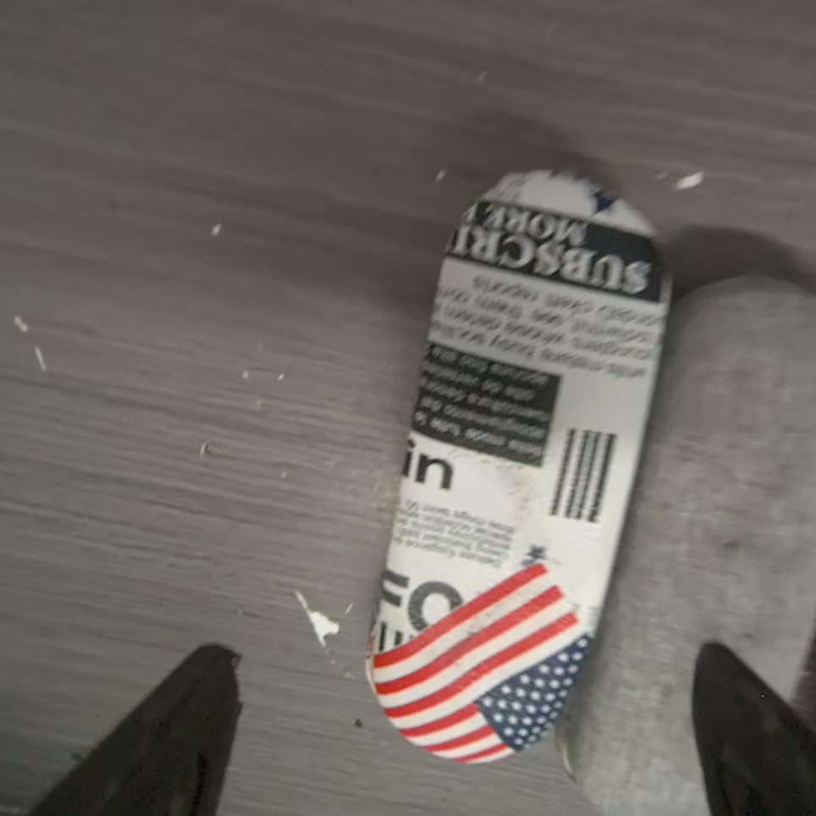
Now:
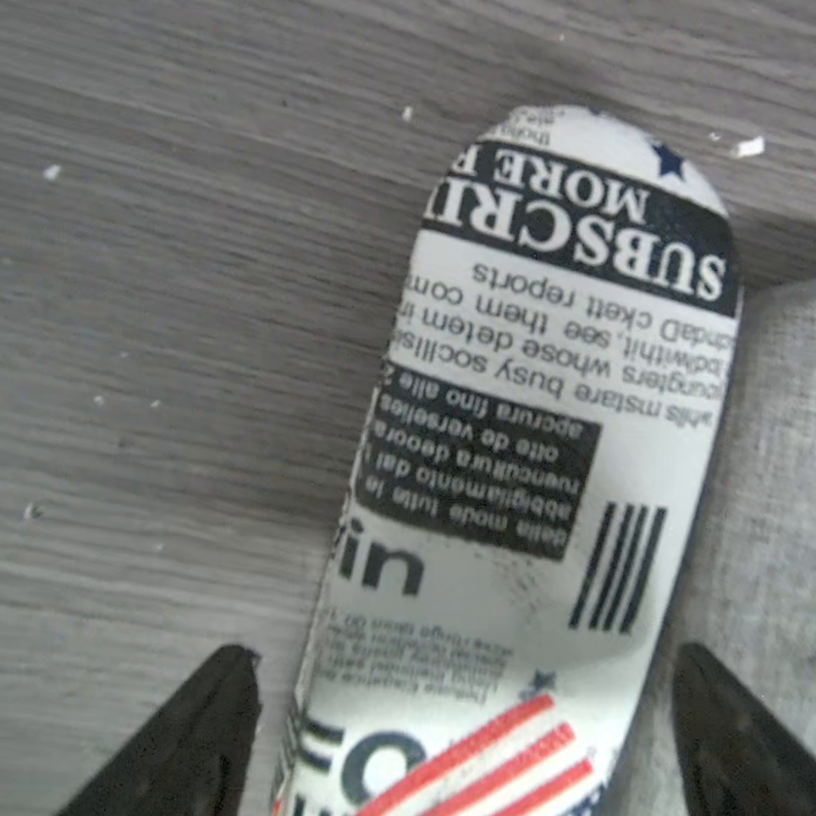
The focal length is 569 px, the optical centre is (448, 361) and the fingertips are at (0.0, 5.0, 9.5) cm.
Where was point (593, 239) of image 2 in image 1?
[548, 257]
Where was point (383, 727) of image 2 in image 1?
[433, 579]
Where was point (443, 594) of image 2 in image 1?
[466, 488]
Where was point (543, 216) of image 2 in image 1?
[515, 245]
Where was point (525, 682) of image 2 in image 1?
[525, 553]
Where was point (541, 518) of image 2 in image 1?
[525, 438]
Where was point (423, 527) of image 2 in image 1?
[450, 443]
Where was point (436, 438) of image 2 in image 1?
[456, 385]
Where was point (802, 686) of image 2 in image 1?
[722, 564]
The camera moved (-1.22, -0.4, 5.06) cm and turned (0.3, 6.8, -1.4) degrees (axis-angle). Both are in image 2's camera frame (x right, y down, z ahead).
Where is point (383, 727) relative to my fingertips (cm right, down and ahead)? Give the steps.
Match in image 1: (433, 579)
Lens distortion: small
Without the rotation = (433, 579) rotated by (-0.3, -6.8, 1.4) degrees = (359, 584)
Parallax in y = 584 - 727 = -143 px
Pixels from centre = 584 - 361 = 223 px
Depth = (focal length * move down - pixels from centre * move ahead) / parallax = (569 * (-0.4) - 223 * 5.06) / (-143) = (-227.6 - 1128.38) / (-143) = -1355.98 / (-143) = 9.5 cm
Right of the camera ~ -1.1 cm
Down from the camera ~ 5.8 cm
Offset = (right, down, depth) - fingertips = (-1.1, 5.8, 9.5) - (0.0, 5.0, 9.5) = (-1.1, 0.8, 0.0) cm
Would the fingertips close on that exact spot? yes
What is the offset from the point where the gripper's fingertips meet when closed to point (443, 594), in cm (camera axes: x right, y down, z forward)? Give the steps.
Match in image 1: (466, 488)
Lens distortion: small
Without the rotation = (466, 488) rotated by (-0.3, -6.8, 1.4) degrees = (395, 491)
Parallax in y = 491 - 594 = -103 px
Pixels from centre = 491 - 361 = 130 px
Depth = (focal length * move down - pixels from centre * move ahead) / parallax = (569 * (-0.4) - 130 * 5.06) / (-103) = (-227.6 - 657.8) / (-103) = -885.4 / (-103) = 8.6 cm
Right of the camera ~ -0.1 cm
Down from the camera ~ 3.3 cm
Offset = (right, down, depth) - fingertips = (-0.1, 3.3, 8.6) - (0.0, 5.0, 9.5) = (-0.1, -1.7, -0.9) cm
Would the fingertips close on that exact spot? no
